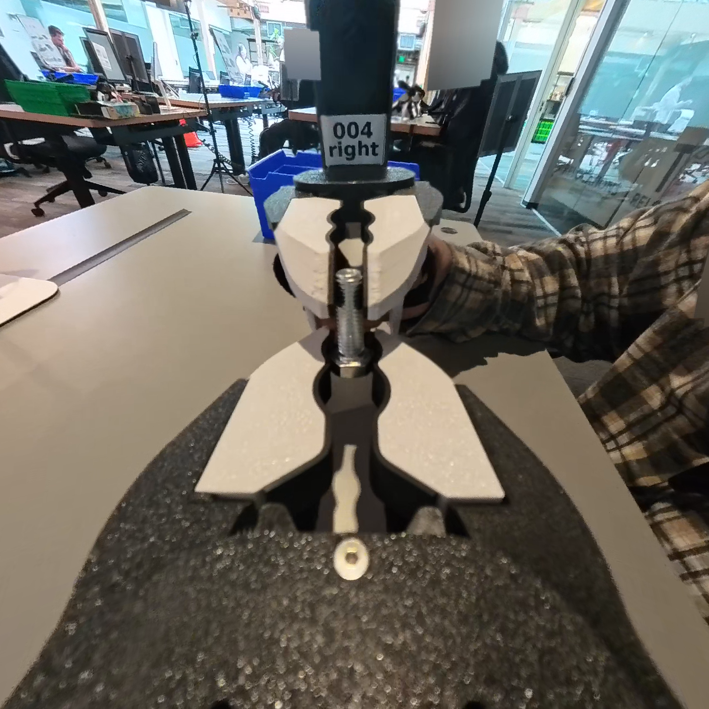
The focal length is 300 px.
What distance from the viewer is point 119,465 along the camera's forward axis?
0.665 ft

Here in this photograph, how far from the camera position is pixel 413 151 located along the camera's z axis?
163.7 centimetres

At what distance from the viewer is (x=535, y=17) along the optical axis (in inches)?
151.04

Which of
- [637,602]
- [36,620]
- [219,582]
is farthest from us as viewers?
[637,602]

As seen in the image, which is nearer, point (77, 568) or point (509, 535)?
point (509, 535)

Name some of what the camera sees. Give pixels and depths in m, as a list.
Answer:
- threaded silver steel bolt (347, 318): 0.104 m
- plaid sleeve (537, 287): 0.305 m

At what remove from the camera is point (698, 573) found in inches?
7.27

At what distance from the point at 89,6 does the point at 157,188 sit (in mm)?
7183

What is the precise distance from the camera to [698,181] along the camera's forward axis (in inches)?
82.06

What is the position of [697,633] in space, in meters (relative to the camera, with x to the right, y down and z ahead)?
(0.183, 0.149, 0.159)

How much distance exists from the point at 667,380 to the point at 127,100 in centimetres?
334.0

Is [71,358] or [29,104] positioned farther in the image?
[29,104]

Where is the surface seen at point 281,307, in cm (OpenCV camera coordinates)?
(-8.9, -5.7, 36.0)

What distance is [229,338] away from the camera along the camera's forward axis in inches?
12.22

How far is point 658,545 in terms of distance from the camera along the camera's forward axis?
0.191 m

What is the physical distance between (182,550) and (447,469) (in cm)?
5.5

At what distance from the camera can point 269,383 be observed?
0.093 metres

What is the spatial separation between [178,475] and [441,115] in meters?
2.157
